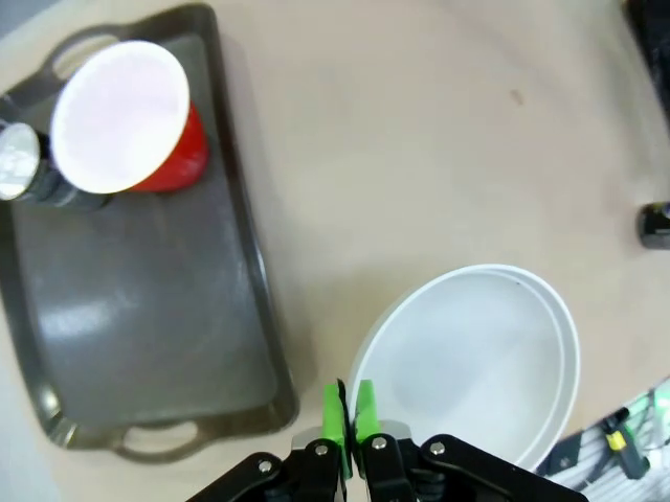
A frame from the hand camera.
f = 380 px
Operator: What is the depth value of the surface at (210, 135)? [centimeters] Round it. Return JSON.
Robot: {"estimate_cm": 29}
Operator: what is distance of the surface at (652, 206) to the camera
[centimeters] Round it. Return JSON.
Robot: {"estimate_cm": 29}
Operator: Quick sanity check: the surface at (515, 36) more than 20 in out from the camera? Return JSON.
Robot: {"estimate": false}
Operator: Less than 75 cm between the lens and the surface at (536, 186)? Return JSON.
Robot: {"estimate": true}
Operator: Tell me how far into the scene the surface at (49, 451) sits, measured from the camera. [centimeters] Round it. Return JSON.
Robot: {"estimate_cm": 29}
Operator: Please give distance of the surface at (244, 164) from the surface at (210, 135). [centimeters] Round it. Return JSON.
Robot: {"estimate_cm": 4}
